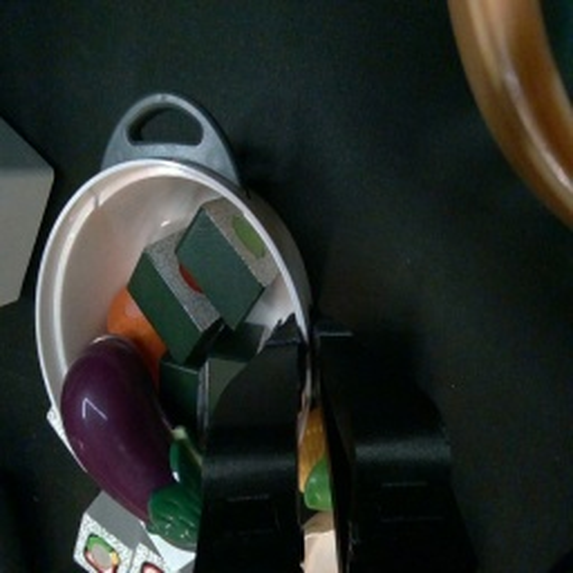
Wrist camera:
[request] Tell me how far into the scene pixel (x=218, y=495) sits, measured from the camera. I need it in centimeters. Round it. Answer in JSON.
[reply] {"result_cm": 7}
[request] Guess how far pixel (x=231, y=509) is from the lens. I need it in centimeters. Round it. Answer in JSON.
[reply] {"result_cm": 7}
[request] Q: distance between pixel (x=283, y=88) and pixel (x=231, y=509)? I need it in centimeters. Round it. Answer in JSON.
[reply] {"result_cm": 14}
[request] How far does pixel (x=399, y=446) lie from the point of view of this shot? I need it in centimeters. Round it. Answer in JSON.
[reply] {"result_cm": 7}
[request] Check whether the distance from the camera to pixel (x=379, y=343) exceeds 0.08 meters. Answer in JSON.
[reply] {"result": true}
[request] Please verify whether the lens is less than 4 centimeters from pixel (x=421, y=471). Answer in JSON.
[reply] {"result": false}
